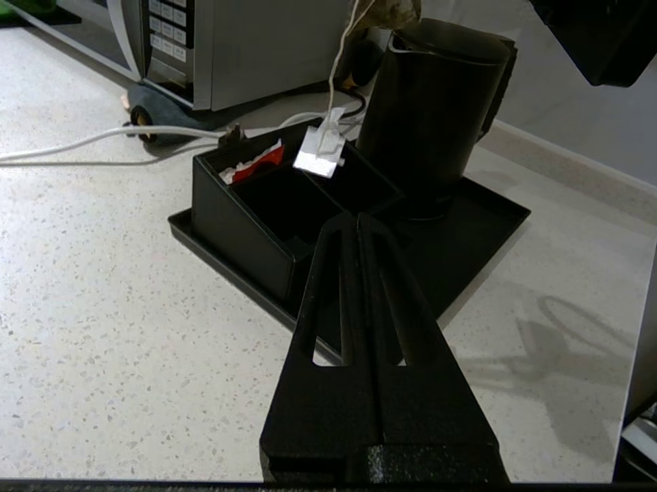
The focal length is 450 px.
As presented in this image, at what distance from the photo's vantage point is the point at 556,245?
528 mm

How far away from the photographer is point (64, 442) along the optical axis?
9.94 inches

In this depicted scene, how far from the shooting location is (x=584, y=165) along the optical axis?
0.634 metres

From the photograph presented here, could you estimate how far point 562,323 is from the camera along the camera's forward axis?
0.425m

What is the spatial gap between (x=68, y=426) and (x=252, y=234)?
0.575 ft

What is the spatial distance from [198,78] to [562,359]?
50.1 centimetres

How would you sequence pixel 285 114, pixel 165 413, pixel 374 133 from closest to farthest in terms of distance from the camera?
pixel 165 413, pixel 374 133, pixel 285 114

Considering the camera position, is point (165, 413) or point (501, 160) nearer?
point (165, 413)

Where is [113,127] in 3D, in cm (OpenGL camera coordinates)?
(-27.0, 14.9, -54.8)

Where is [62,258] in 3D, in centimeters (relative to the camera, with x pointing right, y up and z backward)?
(-22.3, -1.1, -36.3)

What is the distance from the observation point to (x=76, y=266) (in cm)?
35.9

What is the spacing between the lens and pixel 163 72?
1.877ft

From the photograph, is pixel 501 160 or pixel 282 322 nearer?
pixel 282 322

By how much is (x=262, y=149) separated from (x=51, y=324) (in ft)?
0.708

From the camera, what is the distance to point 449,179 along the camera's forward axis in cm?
48.3

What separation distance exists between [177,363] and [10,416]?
0.331ft

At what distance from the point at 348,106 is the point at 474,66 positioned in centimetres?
32.6

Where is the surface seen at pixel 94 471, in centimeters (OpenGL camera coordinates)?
(-13.4, -12.8, -24.4)

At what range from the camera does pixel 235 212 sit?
349 millimetres

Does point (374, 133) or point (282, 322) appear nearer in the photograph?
point (282, 322)

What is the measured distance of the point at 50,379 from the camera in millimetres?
279

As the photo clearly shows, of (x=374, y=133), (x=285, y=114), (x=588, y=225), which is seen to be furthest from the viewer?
(x=285, y=114)

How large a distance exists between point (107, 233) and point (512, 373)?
37.4 cm
